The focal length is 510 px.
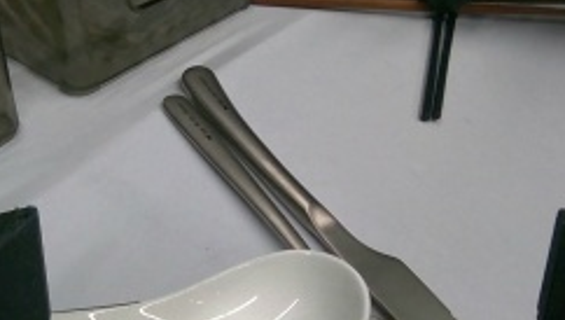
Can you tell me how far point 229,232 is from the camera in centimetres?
19.1

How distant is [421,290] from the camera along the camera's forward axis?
182 mm

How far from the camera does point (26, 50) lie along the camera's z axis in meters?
0.232

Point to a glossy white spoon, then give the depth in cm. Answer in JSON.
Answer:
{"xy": [243, 316], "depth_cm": 15.3}

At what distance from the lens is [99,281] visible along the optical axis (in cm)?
16.4

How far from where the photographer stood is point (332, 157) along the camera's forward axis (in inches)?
9.26

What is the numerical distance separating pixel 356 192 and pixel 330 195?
1.2 centimetres

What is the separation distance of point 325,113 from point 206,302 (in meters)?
0.134

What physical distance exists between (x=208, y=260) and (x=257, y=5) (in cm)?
20.6

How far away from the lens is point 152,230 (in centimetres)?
18.4

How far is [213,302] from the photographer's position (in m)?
0.154

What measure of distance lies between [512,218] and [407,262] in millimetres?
63

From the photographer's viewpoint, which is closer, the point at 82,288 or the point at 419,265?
the point at 82,288

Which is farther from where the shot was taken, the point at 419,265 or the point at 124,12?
the point at 124,12

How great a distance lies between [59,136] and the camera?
212mm

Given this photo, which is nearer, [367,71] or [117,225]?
[117,225]

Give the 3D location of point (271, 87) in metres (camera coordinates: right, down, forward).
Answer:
(-0.006, -0.037, 0.268)

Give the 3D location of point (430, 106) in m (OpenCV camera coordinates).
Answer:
(0.078, -0.028, 0.277)
